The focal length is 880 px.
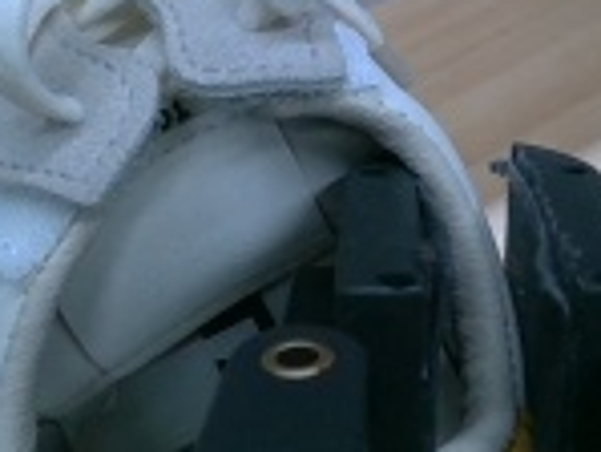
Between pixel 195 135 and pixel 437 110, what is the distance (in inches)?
5.50

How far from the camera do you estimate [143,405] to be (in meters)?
0.11

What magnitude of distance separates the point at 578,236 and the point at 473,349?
0.059 ft

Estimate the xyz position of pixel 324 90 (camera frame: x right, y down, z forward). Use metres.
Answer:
(0.003, -0.015, 0.095)

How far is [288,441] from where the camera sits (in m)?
0.07

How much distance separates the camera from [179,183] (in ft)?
0.33

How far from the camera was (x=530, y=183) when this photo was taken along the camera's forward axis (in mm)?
98

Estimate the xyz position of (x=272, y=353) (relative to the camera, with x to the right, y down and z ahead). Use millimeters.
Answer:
(-2, 11, 75)

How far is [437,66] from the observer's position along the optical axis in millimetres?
234

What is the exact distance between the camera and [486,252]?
9.7cm

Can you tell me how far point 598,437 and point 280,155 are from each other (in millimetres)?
47

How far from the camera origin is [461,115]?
0.747 feet

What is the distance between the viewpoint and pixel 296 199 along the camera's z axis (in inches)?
4.14

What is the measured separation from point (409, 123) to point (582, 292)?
3.1cm

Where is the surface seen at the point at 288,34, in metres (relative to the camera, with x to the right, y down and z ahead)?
(-0.001, -0.021, 0.094)

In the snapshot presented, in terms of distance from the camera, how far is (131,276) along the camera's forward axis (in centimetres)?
9.9
